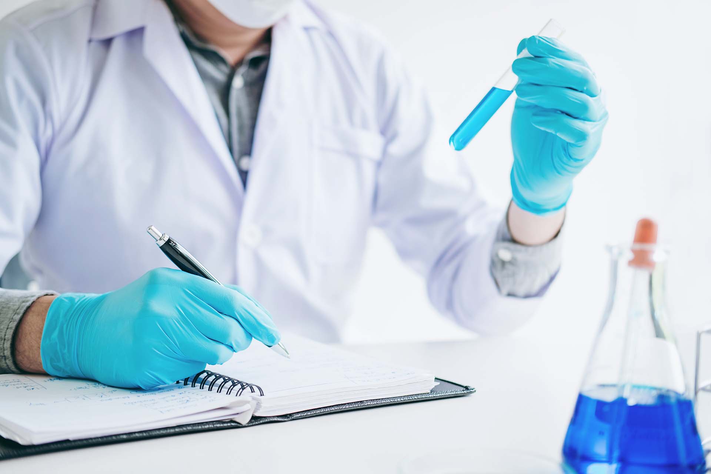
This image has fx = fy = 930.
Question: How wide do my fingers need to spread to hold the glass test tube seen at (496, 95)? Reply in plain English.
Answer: Something like 1.5 cm.

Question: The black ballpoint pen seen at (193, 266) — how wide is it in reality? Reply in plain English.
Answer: 1.0 cm wide.

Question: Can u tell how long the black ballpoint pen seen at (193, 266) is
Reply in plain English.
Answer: 13.9 cm end to end.

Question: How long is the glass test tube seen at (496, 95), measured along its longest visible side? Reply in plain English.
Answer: Roughly 12.8 cm at its longest.

